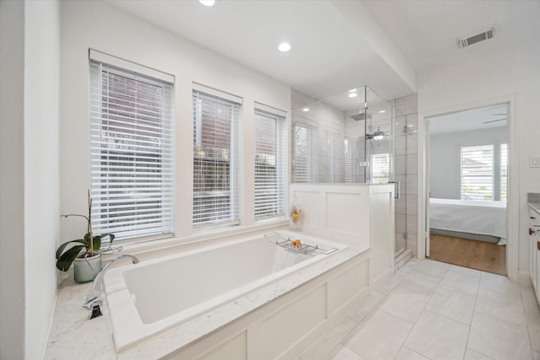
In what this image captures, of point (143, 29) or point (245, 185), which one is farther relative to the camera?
point (245, 185)

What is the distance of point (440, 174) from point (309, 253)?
249 inches

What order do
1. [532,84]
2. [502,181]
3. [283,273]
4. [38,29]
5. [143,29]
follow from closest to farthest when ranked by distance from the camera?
[38,29]
[283,273]
[143,29]
[532,84]
[502,181]

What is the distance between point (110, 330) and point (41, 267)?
0.42m

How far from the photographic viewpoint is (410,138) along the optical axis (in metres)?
3.25

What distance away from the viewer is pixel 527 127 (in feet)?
7.92

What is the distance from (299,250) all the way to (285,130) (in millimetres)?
1606

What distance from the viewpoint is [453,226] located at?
14.3ft

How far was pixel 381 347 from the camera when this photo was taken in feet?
5.00

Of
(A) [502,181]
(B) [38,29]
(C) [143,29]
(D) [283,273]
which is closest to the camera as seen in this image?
(B) [38,29]

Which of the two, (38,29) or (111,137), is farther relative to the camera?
(111,137)

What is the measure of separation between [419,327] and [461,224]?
3583 mm

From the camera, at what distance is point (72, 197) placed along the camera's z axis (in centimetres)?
153

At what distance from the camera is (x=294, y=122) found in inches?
121

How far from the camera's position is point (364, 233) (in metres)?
2.22

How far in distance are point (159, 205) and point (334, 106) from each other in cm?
230

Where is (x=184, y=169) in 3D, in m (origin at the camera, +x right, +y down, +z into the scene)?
(-0.79, -0.09, 2.03)

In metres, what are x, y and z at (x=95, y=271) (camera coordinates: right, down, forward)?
(-1.17, 0.61, 1.48)

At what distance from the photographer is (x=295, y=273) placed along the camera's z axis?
5.16 ft

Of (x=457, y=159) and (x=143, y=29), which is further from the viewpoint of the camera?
(x=457, y=159)

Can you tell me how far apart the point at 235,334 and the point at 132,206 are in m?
1.32

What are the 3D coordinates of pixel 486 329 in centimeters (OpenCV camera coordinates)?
(167, 115, 170)

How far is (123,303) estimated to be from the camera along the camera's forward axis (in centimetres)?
118
